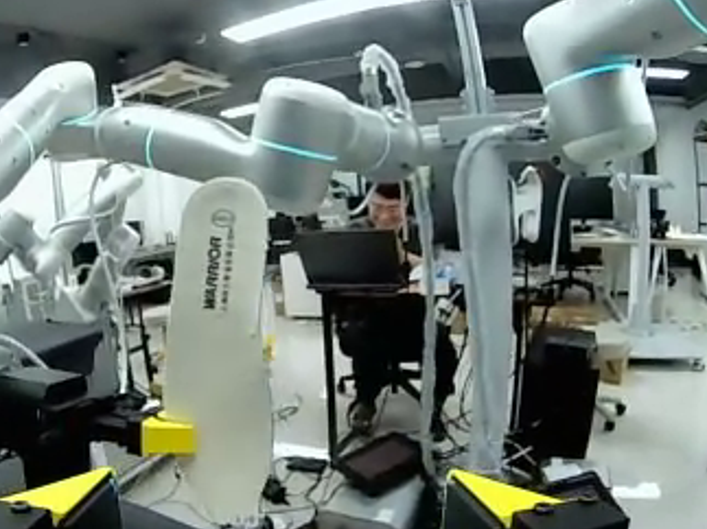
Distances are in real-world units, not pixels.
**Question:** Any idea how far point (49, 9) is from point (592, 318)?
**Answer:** 5.72 m

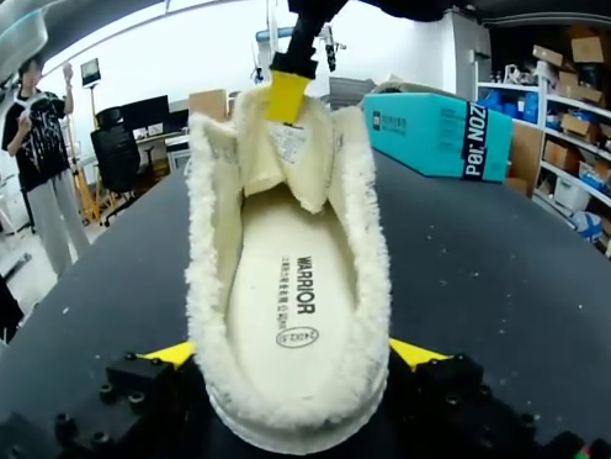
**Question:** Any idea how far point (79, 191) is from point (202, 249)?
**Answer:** 3.26 m

